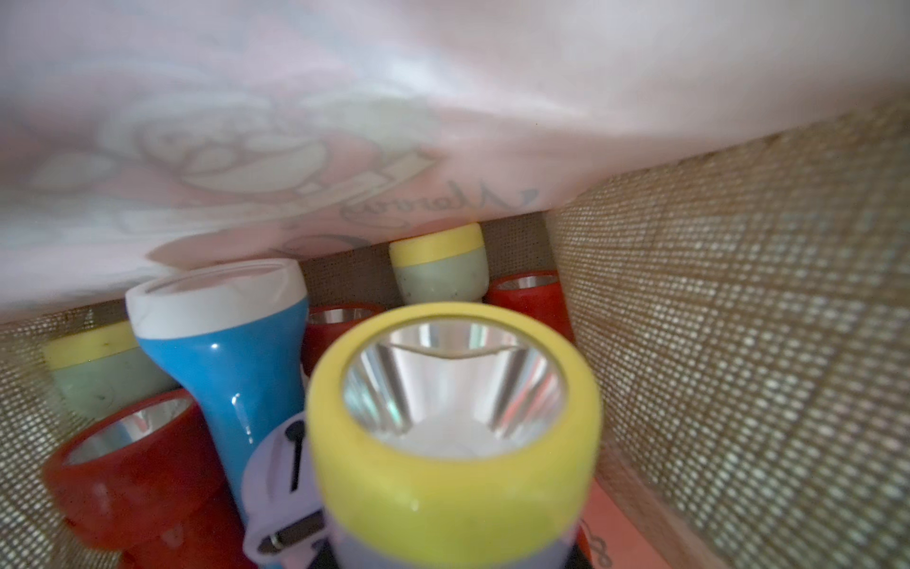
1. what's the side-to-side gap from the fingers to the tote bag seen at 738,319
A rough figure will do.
2 in to the right or so.
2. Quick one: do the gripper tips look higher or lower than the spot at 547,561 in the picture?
The gripper tips are higher in the picture.
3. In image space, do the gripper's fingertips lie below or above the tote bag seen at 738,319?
The gripper's fingertips appear below the tote bag seen at 738,319 in the 2D image.
